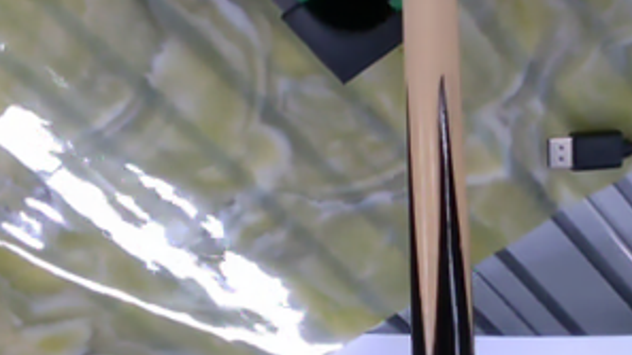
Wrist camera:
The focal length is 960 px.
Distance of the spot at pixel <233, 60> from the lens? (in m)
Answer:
0.490 m
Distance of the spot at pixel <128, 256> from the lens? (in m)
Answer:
0.563 m
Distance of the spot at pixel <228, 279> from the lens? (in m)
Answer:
0.567 m
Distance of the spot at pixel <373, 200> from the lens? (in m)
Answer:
0.527 m
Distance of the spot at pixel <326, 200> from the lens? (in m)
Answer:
0.530 m
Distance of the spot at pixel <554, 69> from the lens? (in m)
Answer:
0.471 m
